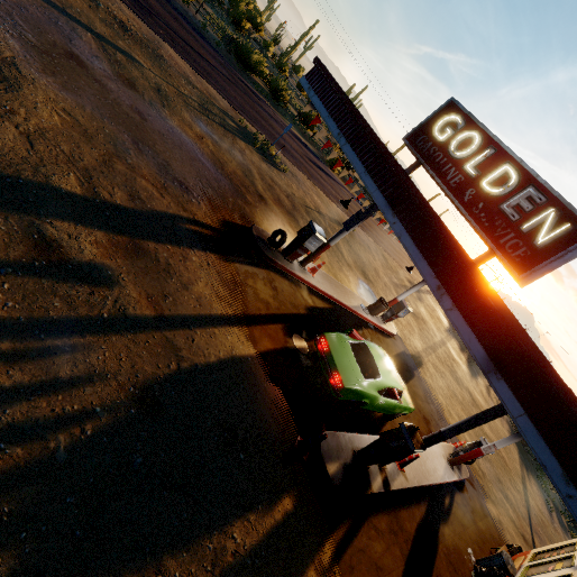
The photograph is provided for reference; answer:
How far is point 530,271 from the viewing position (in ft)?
23.4

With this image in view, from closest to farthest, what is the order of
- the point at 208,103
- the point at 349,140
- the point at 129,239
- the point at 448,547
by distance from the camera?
the point at 129,239 → the point at 349,140 → the point at 448,547 → the point at 208,103

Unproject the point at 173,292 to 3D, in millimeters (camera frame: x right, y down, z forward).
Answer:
(-2340, 96, 7353)

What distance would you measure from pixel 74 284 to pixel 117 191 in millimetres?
3045

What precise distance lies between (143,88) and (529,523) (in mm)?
27307

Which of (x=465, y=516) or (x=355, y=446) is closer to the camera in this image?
(x=355, y=446)

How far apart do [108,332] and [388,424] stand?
31.8 feet

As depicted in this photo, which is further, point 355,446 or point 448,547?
point 448,547

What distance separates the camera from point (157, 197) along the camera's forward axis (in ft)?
29.6

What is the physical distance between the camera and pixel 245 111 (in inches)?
816

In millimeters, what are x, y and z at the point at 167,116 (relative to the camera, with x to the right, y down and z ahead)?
(-4016, -5710, 12419)

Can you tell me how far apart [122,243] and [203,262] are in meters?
2.16

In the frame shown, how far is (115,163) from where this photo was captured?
8.51 meters

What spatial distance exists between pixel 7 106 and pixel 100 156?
1.72 meters

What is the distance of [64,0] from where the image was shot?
11.3m

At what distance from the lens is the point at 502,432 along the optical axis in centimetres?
2757

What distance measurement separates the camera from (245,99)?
2267cm

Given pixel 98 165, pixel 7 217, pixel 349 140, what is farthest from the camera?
pixel 349 140

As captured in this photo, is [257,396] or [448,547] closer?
[257,396]

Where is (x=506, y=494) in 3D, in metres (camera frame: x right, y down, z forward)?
(11.87, 11.21, 18.71)

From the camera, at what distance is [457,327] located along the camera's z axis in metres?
5.68

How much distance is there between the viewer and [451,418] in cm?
1906

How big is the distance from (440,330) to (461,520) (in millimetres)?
21577
